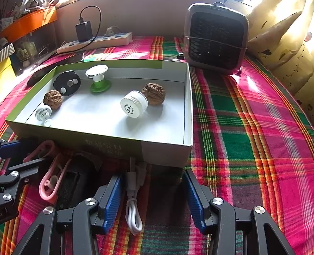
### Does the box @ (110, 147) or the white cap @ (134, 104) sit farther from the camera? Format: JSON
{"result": "white cap"}

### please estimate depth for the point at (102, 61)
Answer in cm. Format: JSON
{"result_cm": 21.2}

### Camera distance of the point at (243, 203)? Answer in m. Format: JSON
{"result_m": 0.106}

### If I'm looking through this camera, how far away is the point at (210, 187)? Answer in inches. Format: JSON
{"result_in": 4.7}

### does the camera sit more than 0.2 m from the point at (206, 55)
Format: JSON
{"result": true}

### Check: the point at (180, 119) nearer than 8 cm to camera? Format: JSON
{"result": false}

